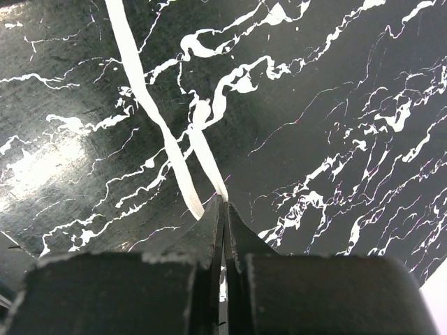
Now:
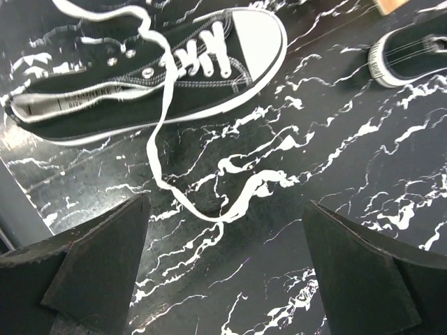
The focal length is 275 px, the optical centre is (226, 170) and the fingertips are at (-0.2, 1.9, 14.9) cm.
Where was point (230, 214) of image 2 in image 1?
[202, 118]
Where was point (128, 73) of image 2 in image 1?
out of view
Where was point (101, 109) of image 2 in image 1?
out of view
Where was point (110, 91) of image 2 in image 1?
out of view
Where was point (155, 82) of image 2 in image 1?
out of view
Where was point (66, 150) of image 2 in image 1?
out of view
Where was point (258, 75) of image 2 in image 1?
out of view
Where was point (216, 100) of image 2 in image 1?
out of view
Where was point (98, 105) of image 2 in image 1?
out of view
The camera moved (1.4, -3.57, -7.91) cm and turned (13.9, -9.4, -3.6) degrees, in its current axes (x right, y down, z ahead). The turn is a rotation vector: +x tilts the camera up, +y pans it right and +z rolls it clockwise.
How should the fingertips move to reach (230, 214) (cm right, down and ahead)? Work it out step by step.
Match in image 1: (202, 118)
Lens distortion: small
With the camera's turn undone = (202, 118) rotated by (-13.9, 9.4, 3.6) degrees = (249, 185)
Disparity in y = 185 - 214 = -29 px
Pixels from centre = 185 - 170 = 15 px
Depth = (focal length · move down - pixels from centre · move ahead) / disparity = (275 · (-3.57) - 15 · (-7.91)) / (-29) = (-981.75 - (-118.65)) / (-29) = -863.1 / (-29) = 29.8 cm
Right of the camera = (x - centre x) · depth / focal length = (230 - 226) · 29.8 / 275 = 0.4 cm
Down from the camera = (y - centre y) · depth / focal length = (214 - 170) · 29.8 / 275 = 4.8 cm
Offset = (right, down, depth) - fingertips = (0.4, 4.8, 29.8) - (-0.2, 1.9, 14.9) = (0.6, 2.9, 14.9) cm
If I closed now, would that point be between the fingertips? no
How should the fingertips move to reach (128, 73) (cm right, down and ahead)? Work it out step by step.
Match in image 1: out of view, so can't triangulate
Depth ≈ 21.9 cm
Right of the camera = (x - centre x) · depth / focal length = (128 - 226) · 21.9 / 275 = -7.8 cm
Down from the camera = (y - centre y) · depth / focal length = (73 - 170) · 21.9 / 275 = -7.7 cm
Offset = (right, down, depth) - fingertips = (-7.8, -7.7, 21.9) - (-0.2, 1.9, 14.9) = (-7.6, -9.6, 7.0) cm
If I closed now, would that point be between the fingertips? no
